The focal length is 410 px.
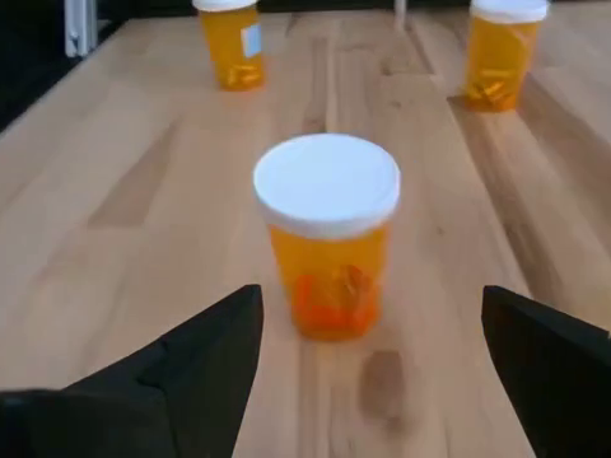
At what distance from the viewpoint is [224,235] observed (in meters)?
0.207

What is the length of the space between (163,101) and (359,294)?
252mm

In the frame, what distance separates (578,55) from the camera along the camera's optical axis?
33.6cm

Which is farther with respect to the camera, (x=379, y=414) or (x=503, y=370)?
(x=379, y=414)

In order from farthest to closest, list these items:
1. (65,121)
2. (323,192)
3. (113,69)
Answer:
(113,69) → (65,121) → (323,192)

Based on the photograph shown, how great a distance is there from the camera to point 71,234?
0.712 ft

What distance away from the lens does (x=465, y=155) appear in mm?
240

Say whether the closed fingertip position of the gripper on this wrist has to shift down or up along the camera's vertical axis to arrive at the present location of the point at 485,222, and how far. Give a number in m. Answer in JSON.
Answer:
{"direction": "up", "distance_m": 0.022}

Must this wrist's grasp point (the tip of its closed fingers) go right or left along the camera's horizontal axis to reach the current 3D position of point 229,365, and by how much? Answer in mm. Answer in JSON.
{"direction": "left", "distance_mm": 35}

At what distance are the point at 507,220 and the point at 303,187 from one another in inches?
4.94

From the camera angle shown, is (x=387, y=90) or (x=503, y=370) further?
(x=387, y=90)

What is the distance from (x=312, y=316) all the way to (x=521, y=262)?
0.326 feet

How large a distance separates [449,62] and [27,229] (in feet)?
1.058

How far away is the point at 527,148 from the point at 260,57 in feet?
0.672

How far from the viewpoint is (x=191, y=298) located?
18.0 centimetres

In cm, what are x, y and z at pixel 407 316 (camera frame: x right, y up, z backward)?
(4.1, -3.5, -16.3)

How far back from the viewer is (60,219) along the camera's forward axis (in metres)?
0.226

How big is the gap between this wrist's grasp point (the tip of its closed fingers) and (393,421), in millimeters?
52

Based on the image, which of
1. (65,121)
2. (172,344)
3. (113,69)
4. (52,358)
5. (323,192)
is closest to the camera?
(172,344)

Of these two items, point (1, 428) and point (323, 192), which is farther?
point (323, 192)

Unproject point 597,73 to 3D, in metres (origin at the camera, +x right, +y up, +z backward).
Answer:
(0.233, 0.125, -0.310)

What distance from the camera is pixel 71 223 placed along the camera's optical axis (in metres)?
0.224

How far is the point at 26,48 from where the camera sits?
41.7cm

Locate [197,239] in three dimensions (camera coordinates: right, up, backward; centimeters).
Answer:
(-5.2, -0.5, -20.6)

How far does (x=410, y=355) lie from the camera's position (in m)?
0.150

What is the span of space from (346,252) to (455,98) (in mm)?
224

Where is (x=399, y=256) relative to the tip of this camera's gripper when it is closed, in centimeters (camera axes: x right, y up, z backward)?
(2.3, 0.6, -7.9)
